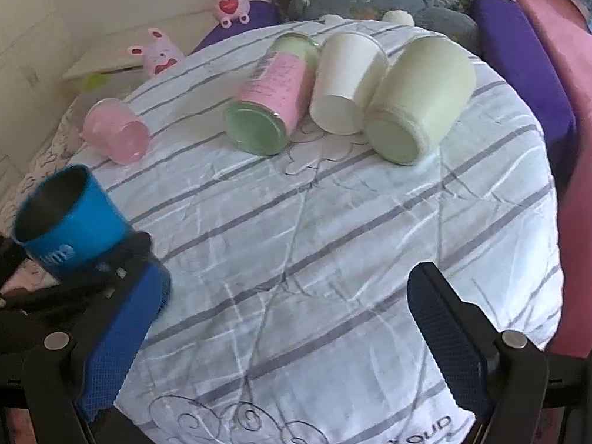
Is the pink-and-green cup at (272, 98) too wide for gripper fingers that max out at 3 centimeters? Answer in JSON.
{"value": true}
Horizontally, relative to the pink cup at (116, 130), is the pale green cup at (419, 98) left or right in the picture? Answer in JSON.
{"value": "right"}
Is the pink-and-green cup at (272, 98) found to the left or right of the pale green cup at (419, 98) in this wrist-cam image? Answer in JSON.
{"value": "left"}
